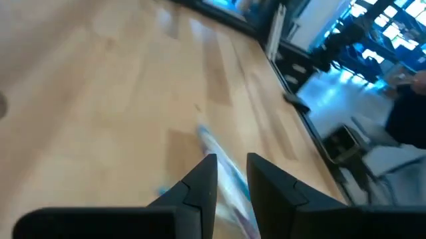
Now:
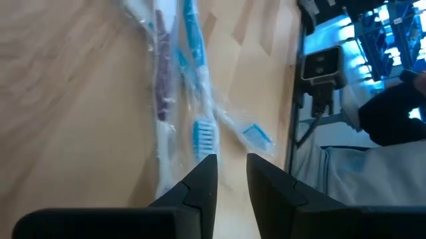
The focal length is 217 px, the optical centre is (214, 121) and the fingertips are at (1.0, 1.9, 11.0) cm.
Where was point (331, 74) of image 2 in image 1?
[352, 148]
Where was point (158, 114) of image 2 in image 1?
out of view
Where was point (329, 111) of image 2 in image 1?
[372, 178]
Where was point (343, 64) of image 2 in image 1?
[357, 135]
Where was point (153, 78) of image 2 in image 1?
out of view
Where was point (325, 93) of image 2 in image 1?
[358, 164]
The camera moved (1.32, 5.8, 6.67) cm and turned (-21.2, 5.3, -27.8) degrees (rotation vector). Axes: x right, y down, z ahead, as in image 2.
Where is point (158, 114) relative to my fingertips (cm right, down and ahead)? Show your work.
In image 1: out of view, so can't triangulate
Depth ≈ 12.1 cm
Right of the camera = (x − centre x) × depth / focal length = (158 − 214) × 12.1 / 217 = -3.1 cm
Down from the camera = (y − centre y) × depth / focal length = (114 − 121) × 12.1 / 217 = -0.4 cm
From the fingertips = (right, down, depth) − fingertips = (-3.1, -0.4, 12.1) − (1.0, 1.9, 11.0) = (-4.1, -2.3, 1.1) cm
Between the fingers? no
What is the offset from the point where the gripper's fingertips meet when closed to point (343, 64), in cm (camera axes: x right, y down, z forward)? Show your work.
In image 1: (357, 135)
Lens distortion: small
Without the rotation = (357, 135) rotated by (21.2, -5.3, 27.8) degrees = (326, 116)
Parallax in y = 116 − 64 = 52 px
Pixels from centre = 116 − 121 = -5 px
Depth = (focal length × move down − pixels from centre × move ahead) / parallax = (217 × 5.8 − (-5) × 6.67) / 52 = (1258.6 − (-33.35)) / 52 = 1291.95 / 52 = 24.8 cm
Right of the camera ≈ 15.0 cm
Down from the camera ≈ -6.7 cm
From the fingertips = (right, down, depth) − fingertips = (15.0, -6.7, 24.8) − (1.0, 1.9, 11.0) = (14.0, -8.6, 13.8) cm
Between the fingers? no
